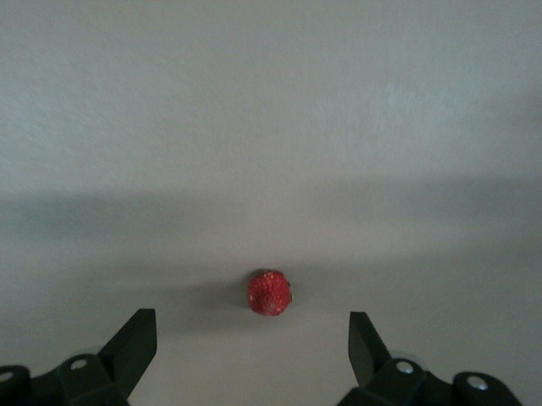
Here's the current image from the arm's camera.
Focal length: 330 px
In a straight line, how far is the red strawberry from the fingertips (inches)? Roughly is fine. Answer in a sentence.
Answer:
Distance is 2in.
